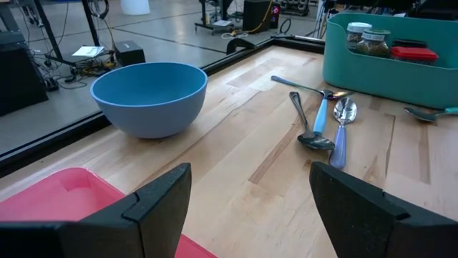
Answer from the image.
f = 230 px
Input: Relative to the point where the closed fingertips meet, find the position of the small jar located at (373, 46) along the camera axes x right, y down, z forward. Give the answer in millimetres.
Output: (250, -173, 311)
